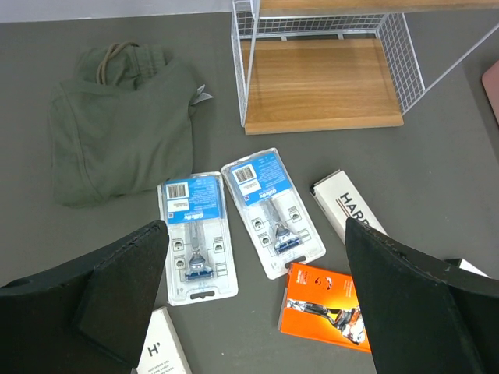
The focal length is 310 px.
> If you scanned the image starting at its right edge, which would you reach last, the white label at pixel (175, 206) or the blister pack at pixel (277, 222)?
The white label.
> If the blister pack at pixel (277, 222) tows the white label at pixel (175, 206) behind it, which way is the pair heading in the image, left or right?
Right.
